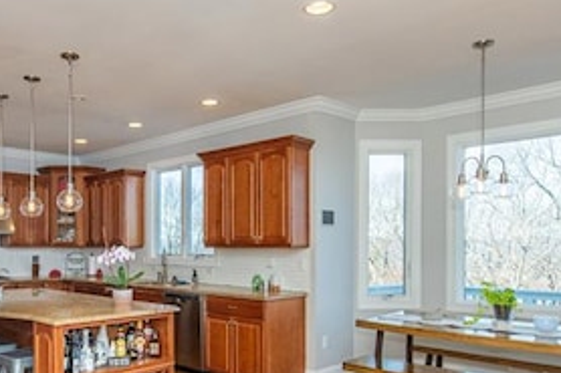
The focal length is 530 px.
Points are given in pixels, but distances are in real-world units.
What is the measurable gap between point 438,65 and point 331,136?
4.40 feet

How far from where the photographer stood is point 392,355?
18.3 feet

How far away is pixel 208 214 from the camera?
5.66 metres

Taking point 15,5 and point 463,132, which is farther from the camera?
point 463,132

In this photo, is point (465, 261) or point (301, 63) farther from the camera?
point (465, 261)

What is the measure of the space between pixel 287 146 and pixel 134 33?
81.1 inches

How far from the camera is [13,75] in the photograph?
4.05m

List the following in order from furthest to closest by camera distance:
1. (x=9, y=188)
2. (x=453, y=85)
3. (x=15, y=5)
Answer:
(x=9, y=188)
(x=453, y=85)
(x=15, y=5)

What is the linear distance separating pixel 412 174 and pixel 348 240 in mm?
992

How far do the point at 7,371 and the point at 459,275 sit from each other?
14.1 feet

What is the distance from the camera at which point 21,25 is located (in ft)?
10.4

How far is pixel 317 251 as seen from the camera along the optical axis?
519 centimetres

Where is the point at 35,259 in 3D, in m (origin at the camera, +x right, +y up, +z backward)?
(-3.63, -1.07, -7.19)

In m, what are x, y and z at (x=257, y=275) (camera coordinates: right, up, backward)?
(-0.28, -0.96, -5.55)

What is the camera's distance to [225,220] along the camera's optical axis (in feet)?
18.1

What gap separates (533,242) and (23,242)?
6076 millimetres

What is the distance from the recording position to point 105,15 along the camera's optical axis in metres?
3.13

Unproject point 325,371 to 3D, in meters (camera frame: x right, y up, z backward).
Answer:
(0.41, -1.86, -5.18)

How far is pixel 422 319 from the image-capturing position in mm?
4429

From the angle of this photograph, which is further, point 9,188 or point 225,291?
point 9,188

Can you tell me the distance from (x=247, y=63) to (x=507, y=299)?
8.69 feet

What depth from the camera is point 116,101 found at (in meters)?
4.94

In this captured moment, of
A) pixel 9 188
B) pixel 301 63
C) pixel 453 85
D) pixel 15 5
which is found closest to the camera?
pixel 15 5
